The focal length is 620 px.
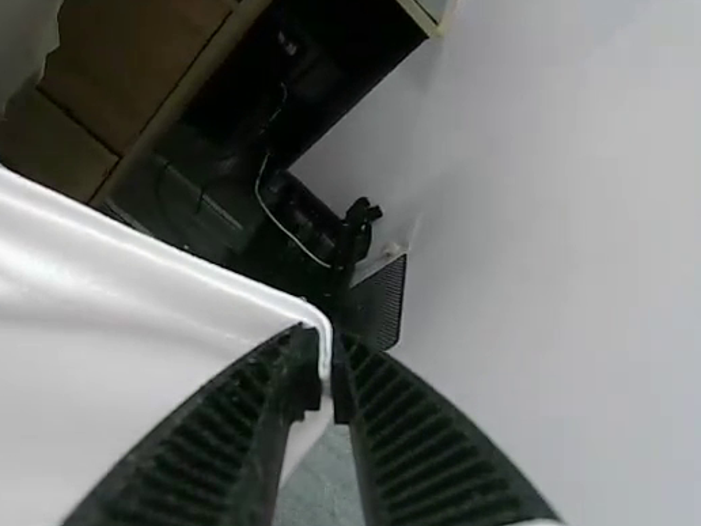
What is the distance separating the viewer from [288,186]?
1407 millimetres

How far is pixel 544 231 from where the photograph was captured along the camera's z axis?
2.855ft

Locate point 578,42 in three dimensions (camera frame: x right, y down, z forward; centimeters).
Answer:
(36.8, -35.6, 101.7)

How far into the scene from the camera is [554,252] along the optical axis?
2.731 ft

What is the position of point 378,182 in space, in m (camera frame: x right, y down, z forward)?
(0.058, -0.166, 1.283)

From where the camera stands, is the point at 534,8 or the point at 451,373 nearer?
the point at 451,373

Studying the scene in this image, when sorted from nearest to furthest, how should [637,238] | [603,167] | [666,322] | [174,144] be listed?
[666,322], [637,238], [603,167], [174,144]

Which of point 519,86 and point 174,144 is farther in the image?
point 174,144

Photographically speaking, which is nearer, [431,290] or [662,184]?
[662,184]

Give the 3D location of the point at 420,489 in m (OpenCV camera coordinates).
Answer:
(0.010, 0.033, 0.090)

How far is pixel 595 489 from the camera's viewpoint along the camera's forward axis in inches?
24.29

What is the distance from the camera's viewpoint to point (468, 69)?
1215 mm

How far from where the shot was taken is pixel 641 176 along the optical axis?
77.5cm

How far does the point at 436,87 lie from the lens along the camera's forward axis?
4.120ft

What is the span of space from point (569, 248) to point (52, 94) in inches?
32.19

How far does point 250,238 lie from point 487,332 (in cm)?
70.9

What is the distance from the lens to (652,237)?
2.345 feet

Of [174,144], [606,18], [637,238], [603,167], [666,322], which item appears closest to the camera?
[666,322]

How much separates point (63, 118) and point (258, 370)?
102.0 centimetres

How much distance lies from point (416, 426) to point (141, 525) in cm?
4.5

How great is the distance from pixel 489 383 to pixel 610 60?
52.0 centimetres

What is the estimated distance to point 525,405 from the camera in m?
0.744

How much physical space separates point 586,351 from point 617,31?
53.3 centimetres
